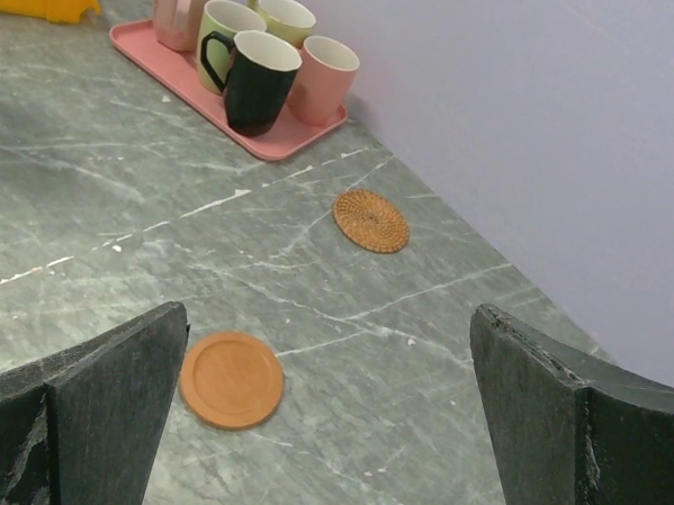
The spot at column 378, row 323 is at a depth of 21.1 in.
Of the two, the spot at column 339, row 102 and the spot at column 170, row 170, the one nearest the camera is the spot at column 170, row 170.
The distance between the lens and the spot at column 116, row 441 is 4.2 in.
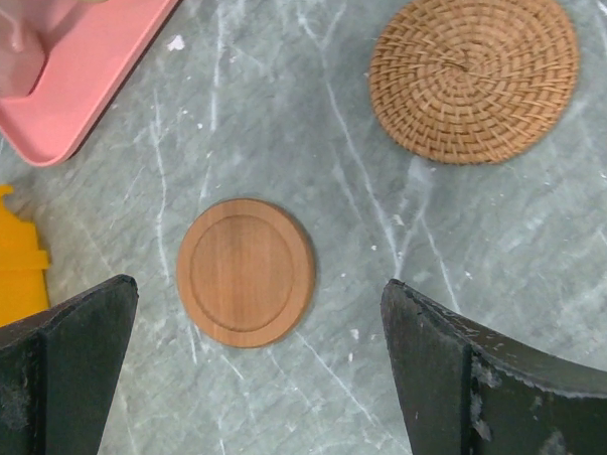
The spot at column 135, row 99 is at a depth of 11.8 in.
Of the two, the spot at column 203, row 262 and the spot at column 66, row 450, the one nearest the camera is the spot at column 66, row 450.
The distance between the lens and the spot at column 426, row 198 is 9.3 in.
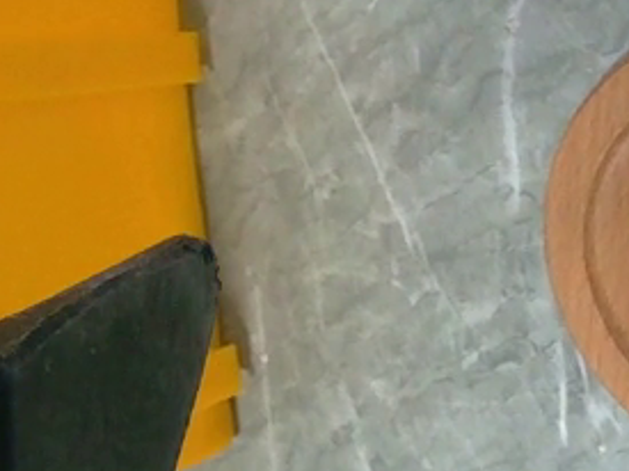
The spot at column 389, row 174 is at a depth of 9.8 in.
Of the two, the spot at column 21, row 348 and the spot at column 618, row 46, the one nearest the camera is the spot at column 21, row 348.
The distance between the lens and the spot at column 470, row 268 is 9.3 in.
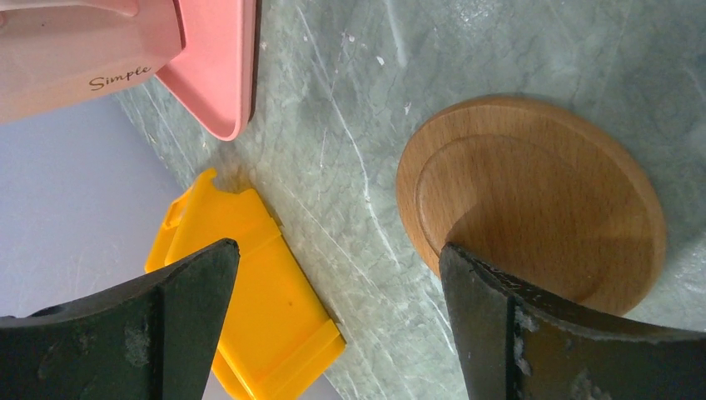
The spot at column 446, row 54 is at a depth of 4.6 in.
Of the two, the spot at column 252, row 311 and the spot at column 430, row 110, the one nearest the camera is the spot at column 430, row 110.
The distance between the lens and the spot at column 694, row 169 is 3.5 in.
